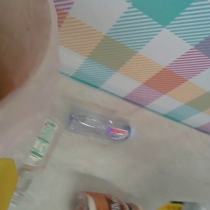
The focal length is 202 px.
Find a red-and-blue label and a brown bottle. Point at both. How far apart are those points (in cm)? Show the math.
Red-and-blue label: pixel (119, 132), depth ≈ 48.2 cm
Brown bottle: pixel (105, 206), depth ≈ 37.1 cm
Gap across the image ≈ 11.8 cm
Depth gap = 48.2 − 37.1 = 11.1 cm
Straight-line distance = √(gap across the image² + depth gap²) = √(11.8² + 11.1²) = 16.2 cm
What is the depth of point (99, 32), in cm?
42.5
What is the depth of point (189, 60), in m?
0.48
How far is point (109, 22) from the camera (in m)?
0.40
